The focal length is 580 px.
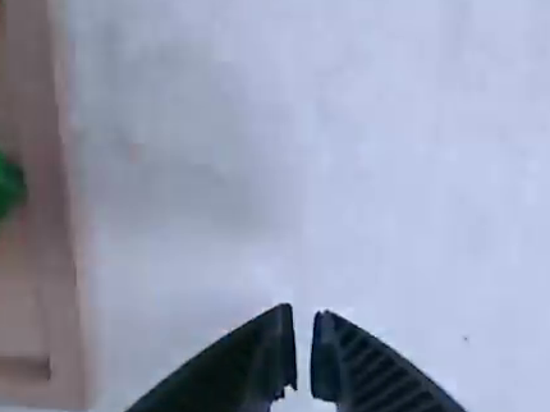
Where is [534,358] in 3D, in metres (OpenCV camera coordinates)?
(0.070, 0.041, 0.148)

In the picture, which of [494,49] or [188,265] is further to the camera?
[188,265]

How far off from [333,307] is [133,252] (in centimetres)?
5.3

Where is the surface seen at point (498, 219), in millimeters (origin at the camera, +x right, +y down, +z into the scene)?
(54, 3, 136)

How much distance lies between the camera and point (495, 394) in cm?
15.4

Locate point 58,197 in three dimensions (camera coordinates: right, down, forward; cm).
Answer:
(-4.9, -0.2, 13.9)

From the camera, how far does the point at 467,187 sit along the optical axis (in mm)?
135

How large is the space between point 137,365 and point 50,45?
0.086 metres

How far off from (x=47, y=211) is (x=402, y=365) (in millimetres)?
89

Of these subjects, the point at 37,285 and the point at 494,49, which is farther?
the point at 37,285

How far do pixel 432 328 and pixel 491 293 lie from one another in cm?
1.8

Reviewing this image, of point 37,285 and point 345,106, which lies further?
point 37,285

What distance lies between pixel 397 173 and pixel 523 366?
66 millimetres

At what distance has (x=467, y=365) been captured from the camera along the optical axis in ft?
0.496

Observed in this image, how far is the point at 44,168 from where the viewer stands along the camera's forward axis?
0.136 m

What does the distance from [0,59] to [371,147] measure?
0.272 ft

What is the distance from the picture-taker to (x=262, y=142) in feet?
0.450

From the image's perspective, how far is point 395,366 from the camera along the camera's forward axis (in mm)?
107

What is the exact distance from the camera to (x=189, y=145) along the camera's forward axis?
0.139m

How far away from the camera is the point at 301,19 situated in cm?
12.7

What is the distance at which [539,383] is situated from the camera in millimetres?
150
